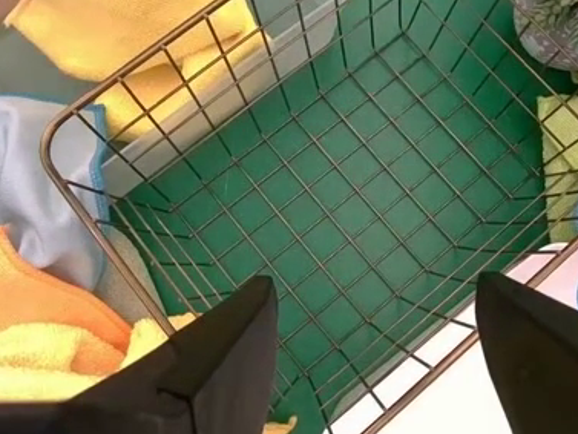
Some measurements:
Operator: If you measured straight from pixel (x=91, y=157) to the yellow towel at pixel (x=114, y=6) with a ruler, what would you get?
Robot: 9.7 centimeters.
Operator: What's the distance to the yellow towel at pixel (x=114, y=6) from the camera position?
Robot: 32.6 centimeters.
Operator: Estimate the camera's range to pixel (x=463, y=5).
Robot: 40.0 centimeters.
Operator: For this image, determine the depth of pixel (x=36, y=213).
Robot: 29.7 centimeters.
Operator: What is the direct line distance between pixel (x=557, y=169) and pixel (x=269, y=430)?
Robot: 27.7 centimeters.
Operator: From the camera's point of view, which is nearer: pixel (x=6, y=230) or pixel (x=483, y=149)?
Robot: Pixel (x=6, y=230).
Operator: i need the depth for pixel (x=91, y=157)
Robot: 32.3 centimeters.
